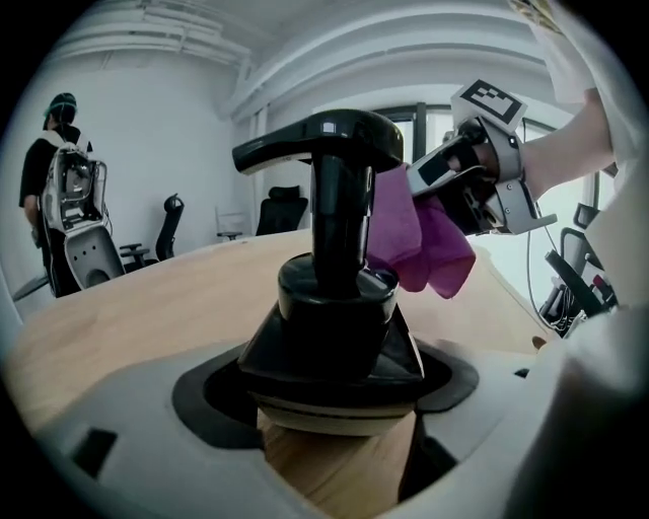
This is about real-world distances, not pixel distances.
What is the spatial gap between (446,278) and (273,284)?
0.736 ft

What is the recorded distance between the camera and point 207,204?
57.18 inches

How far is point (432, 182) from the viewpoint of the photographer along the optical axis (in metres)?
0.110

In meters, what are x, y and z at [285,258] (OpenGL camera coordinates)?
(-0.097, 0.002, -0.323)

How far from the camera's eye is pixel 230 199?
1.659 meters

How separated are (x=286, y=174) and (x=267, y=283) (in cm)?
163.0

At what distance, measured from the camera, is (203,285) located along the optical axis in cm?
20.4

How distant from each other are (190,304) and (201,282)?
0.067 metres

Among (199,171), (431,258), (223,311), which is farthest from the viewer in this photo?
(199,171)

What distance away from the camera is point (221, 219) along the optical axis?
1623 millimetres

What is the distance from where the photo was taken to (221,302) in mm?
172

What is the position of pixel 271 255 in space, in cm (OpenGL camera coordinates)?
(-13.6, 0.9, -34.0)

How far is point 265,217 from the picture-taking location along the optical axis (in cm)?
142.6

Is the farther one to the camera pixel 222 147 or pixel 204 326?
pixel 222 147

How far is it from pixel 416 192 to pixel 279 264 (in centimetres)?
26.0

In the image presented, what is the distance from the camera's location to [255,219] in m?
1.701

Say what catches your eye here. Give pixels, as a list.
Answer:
- black soap dispenser (335, 304)
